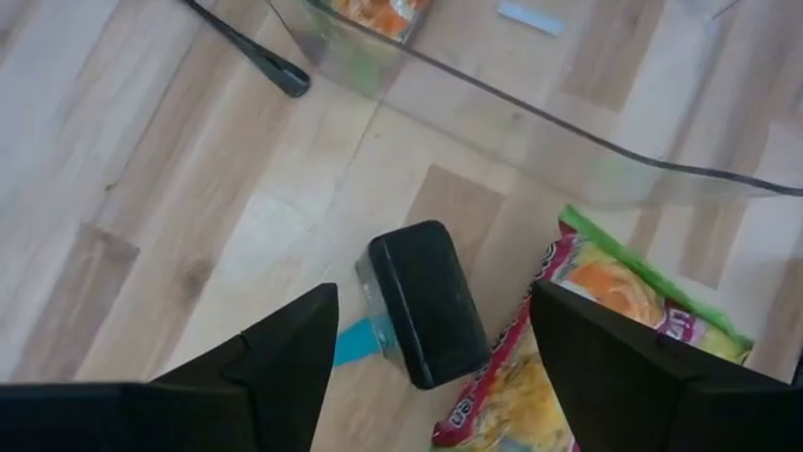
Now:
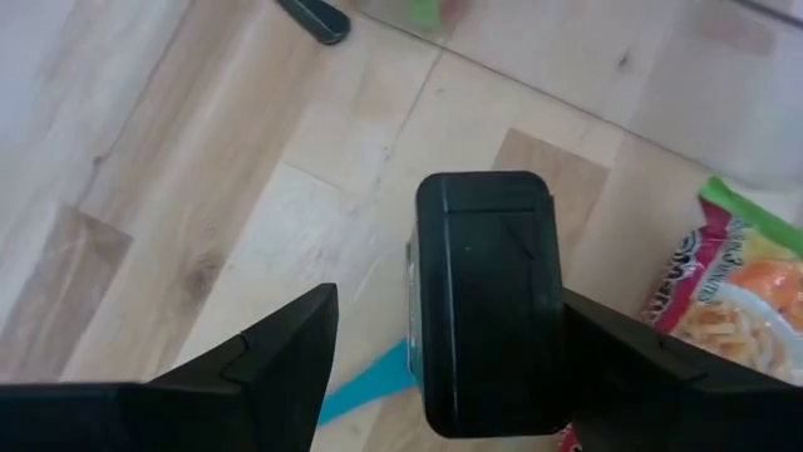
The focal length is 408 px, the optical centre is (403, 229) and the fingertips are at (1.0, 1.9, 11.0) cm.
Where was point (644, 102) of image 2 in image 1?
[531, 149]
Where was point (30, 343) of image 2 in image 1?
[60, 332]
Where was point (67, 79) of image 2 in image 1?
[78, 122]
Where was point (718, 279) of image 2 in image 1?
[562, 278]
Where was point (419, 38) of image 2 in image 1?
[362, 94]
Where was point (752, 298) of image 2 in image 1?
[581, 291]
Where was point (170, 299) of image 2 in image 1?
[170, 296]
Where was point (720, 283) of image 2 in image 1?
[563, 280]
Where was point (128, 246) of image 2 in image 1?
[136, 255]
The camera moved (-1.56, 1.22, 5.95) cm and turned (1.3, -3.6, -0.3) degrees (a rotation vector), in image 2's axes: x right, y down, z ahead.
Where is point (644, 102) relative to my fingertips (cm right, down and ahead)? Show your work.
In image 1: (531, 149)
Lens distortion: small
Without the rotation = (531, 149) rotated by (-1.3, 3.6, 0.3) degrees = (560, 158)
Parallax in x = 560 - 644 = -84 px
Pixels from centre = 560 - 403 = 157 px
Depth = (focal length * move right - pixels from centre * move ahead) / parallax = (408 * (-1.56) - 157 * 5.95) / (-84) = (-636.48 - 934.15) / (-84) = -1570.63 / (-84) = 18.7 cm
Right of the camera ≈ 11.2 cm
Down from the camera ≈ -5.9 cm
Offset = (right, down, depth) - fingertips = (11.2, -5.9, 18.7) - (1.0, 1.9, 11.0) = (10.2, -7.8, 7.7) cm
Between the fingers? no
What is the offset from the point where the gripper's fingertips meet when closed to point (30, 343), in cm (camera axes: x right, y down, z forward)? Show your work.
In image 1: (60, 332)
Lens distortion: small
Without the rotation = (60, 332) rotated by (-1.3, 3.6, 0.3) degrees = (99, 335)
Parallax in x = 99 - 30 = 69 px
Pixels from centre = 99 - 403 = -304 px
Depth = (focal length * move right - pixels from centre * move ahead) / parallax = (408 * (-1.56) - (-304) * 5.95) / 69 = (-636.48 - (-1808.8)) / 69 = 1172.32 / 69 = 17.0 cm
Right of the camera ≈ -15.8 cm
Down from the camera ≈ 4.8 cm
Offset = (right, down, depth) - fingertips = (-15.8, 4.8, 17.0) - (1.0, 1.9, 11.0) = (-16.8, 2.9, 6.0) cm
Between the fingers? no
